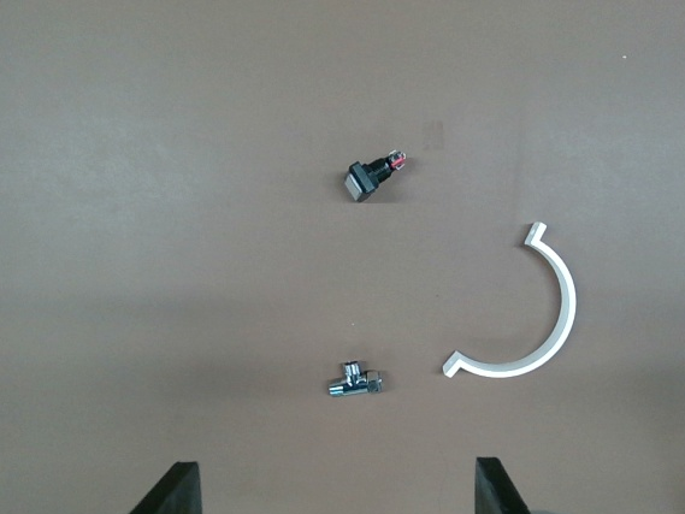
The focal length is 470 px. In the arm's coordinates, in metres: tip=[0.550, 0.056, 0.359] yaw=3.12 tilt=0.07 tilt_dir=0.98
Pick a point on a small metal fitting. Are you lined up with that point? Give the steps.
Small metal fitting: pixel (354, 383)
Where the gripper would land: (372, 301)
Gap right in the image ≈ -0.021 m
Gap up in the image ≈ -0.090 m
Image right, in the arm's axes = (cos(yaw), sin(yaw)) = (cos(3.12), sin(3.12)) = (-1.000, 0.022)
Image up, in the arm's axes = (-sin(yaw), cos(yaw)) = (-0.022, -1.000)
Move = gap right × image right + gap up × image up = -0.021 × (-1.000, 0.022) + (-0.090) × (-0.022, -1.000) = (0.023, 0.090) m
Goal = tip + move = (0.550, 0.056) + (0.023, 0.090) = (0.573, 0.146) m
Length of the move = √(0.023² + 0.090²) = 0.093 m
Lined up (within 0.02 m)? 0.093 ≥ 0.02, so no
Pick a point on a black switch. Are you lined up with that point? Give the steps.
Black switch: pixel (372, 176)
Where the gripper would land: (372, 301)
Gap right in the image ≈ 0.004 m
Gap up in the image ≈ 0.135 m
Image right, in the arm's axes = (cos(yaw), sin(yaw)) = (cos(3.12), sin(3.12)) = (-1.000, 0.022)
Image up, in the arm's axes = (-sin(yaw), cos(yaw)) = (-0.022, -1.000)
Move = gap right × image right + gap up × image up = 0.004 × (-1.000, 0.022) + 0.135 × (-0.022, -1.000) = (-0.007, -0.135) m
Goal = tip + move = (0.550, 0.056) + (-0.007, -0.135) = (0.543, -0.079) m
Length of the move = √((-0.007)² + (-0.135)²) = 0.135 m
Lined up (within 0.02 m)? 0.135 ≥ 0.02, so no
